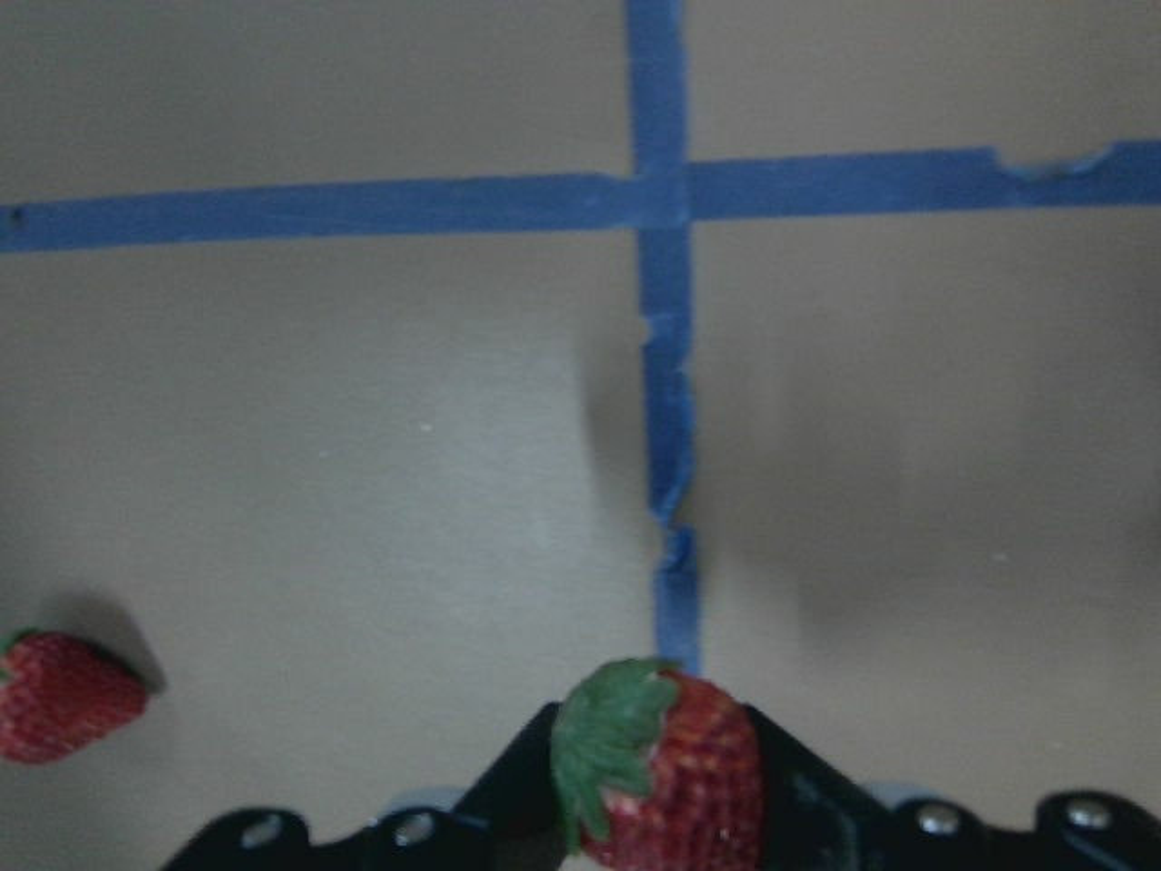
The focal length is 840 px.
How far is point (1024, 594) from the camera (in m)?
0.156
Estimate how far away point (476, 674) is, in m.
0.188
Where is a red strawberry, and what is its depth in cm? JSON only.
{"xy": [655, 752], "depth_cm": 11.9}
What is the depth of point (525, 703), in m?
0.187
